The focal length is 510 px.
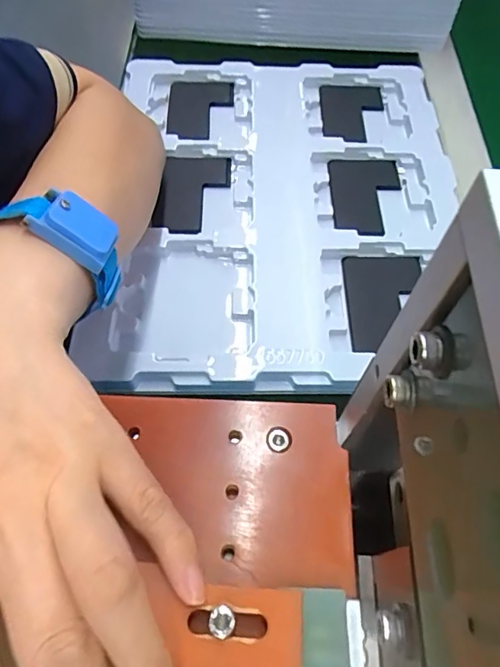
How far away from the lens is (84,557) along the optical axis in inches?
5.69

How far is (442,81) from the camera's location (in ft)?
1.65

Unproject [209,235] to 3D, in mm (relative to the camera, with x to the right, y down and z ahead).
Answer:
(-30, -73, 367)

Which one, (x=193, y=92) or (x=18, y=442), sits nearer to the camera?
(x=18, y=442)

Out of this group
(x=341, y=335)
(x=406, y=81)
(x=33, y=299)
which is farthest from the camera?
(x=406, y=81)

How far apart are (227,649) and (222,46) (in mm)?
538

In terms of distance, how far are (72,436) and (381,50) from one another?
0.52 metres

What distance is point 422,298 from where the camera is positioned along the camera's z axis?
12.8 cm

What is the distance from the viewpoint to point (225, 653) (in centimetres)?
16.3

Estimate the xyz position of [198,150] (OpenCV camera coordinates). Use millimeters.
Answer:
(-43, -153, 411)

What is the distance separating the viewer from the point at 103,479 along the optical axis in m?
0.17

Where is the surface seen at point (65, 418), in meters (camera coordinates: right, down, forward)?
(-0.061, 0.027, 0.172)

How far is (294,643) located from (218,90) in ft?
1.43

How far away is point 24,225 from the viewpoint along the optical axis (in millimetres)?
214

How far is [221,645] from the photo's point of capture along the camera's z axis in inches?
6.44

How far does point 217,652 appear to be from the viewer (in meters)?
0.16

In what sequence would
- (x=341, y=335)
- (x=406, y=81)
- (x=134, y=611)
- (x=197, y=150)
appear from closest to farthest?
(x=134, y=611) < (x=341, y=335) < (x=197, y=150) < (x=406, y=81)

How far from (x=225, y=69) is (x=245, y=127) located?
76 millimetres

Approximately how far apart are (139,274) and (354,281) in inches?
6.20

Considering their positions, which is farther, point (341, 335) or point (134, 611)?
point (341, 335)

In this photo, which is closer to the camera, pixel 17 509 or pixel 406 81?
pixel 17 509

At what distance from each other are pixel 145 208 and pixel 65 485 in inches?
8.25

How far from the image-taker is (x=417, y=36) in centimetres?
48.0
